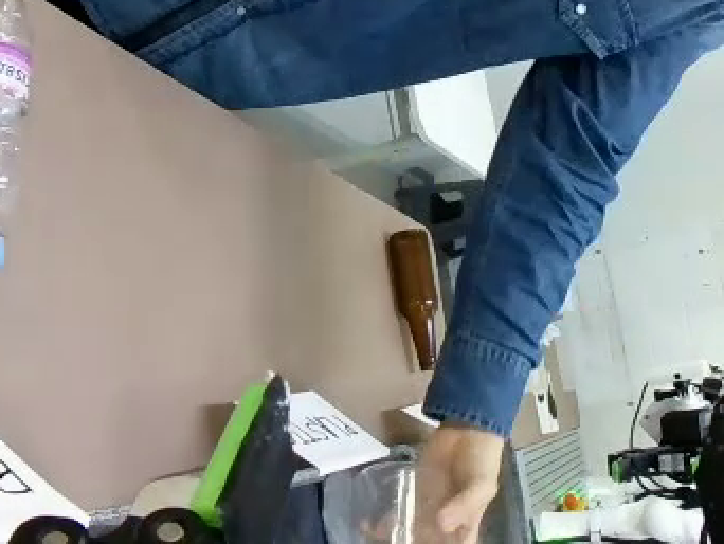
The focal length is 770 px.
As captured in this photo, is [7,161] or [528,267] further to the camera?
[528,267]

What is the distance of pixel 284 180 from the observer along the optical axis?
83.6 cm

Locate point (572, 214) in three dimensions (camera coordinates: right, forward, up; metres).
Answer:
(0.187, 0.665, 0.050)

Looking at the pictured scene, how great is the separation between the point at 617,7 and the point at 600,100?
103 millimetres

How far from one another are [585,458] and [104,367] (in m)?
2.969

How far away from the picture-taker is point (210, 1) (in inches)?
24.76

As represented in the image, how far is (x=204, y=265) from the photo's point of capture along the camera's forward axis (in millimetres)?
674

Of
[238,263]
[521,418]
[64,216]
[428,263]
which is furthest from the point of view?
[521,418]

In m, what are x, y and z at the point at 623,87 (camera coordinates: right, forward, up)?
(0.223, 0.618, 0.157)

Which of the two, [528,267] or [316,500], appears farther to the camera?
[316,500]

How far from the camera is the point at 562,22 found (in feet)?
1.837

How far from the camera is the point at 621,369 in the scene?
3224 mm

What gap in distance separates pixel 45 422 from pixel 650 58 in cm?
54.6

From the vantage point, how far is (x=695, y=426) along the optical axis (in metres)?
0.847

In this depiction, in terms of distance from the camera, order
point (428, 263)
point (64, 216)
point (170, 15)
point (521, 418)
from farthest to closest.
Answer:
1. point (521, 418)
2. point (428, 263)
3. point (170, 15)
4. point (64, 216)

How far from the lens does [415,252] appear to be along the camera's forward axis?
1.057m

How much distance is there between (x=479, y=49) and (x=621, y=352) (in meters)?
2.869

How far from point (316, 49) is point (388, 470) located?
0.412 metres

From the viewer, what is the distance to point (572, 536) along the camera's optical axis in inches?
76.38

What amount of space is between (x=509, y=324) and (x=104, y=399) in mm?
342

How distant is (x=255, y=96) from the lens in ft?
2.378

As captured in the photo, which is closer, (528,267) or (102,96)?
(102,96)

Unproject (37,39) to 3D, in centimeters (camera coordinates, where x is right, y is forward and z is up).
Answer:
(-24.7, 52.3, 16.9)
